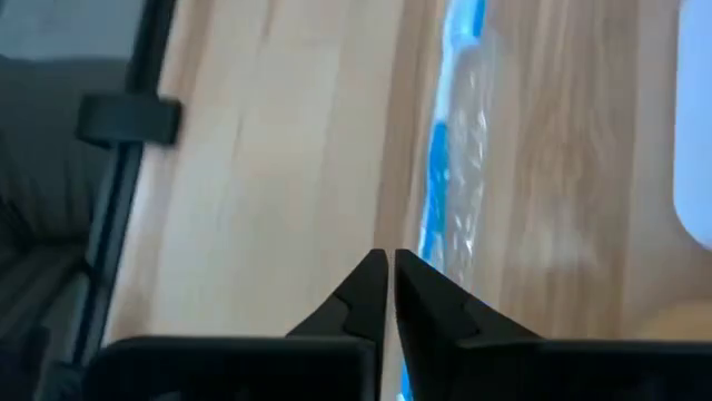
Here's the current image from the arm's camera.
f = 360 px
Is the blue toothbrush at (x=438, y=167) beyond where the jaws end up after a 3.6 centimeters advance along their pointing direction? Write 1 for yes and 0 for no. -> 1
